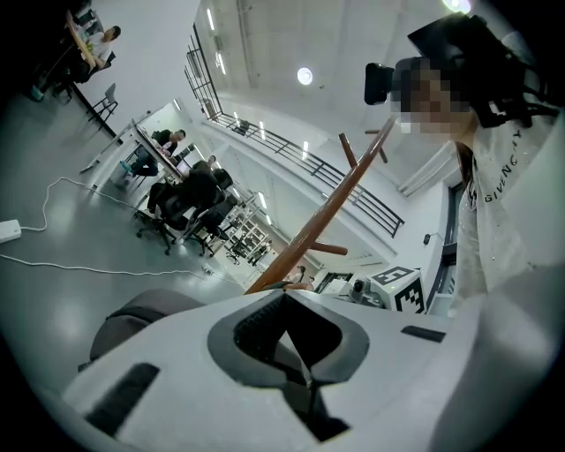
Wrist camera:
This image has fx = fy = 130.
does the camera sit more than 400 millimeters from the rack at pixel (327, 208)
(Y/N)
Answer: N
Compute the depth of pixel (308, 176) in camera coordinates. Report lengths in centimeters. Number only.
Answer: 310.4
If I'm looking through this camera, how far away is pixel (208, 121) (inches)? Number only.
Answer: 154.5
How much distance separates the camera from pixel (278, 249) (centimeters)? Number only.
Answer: 483.7
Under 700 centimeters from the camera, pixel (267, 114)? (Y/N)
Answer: Y
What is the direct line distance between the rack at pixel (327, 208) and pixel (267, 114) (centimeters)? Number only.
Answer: 521.6
